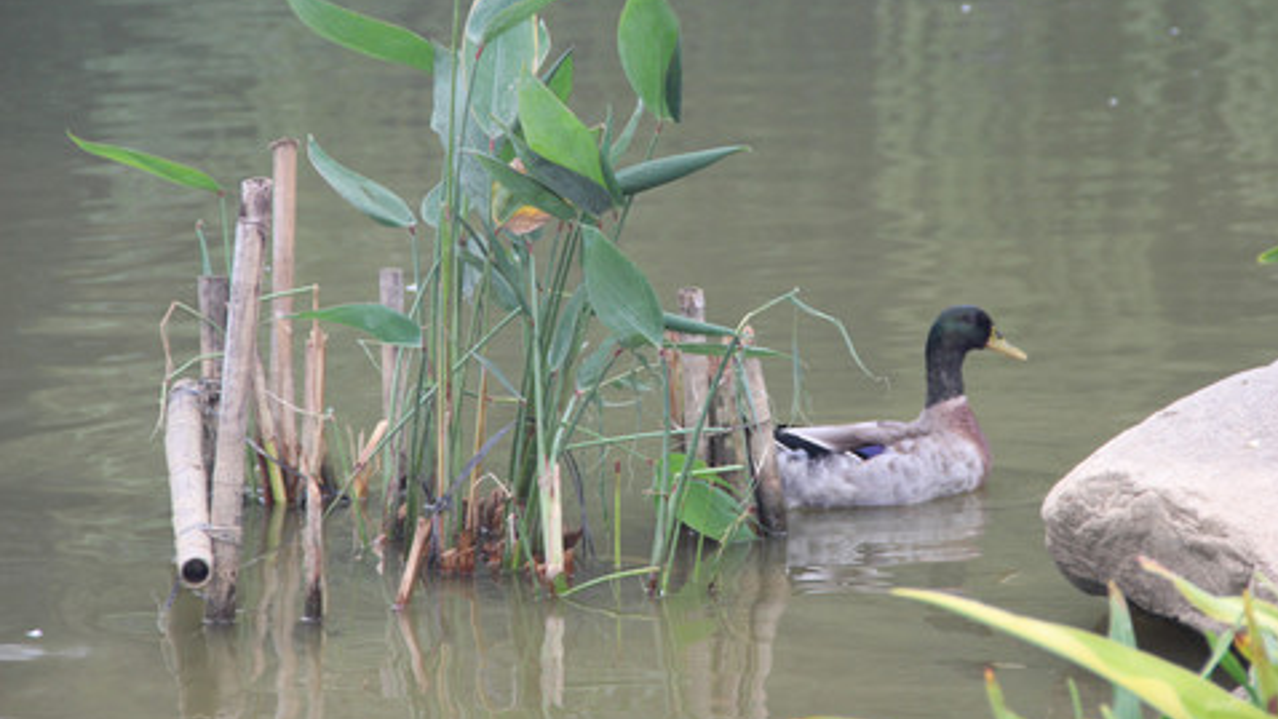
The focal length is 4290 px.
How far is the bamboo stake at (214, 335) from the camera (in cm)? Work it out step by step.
Edges: (212, 275), (212, 383)
True size ≈ 33.2 cm
Size in the image = 383 - 275 = 108 px
Depth = focal length · true size / size in the image = 4290 · 33.2 / 108 = 1318.8 cm
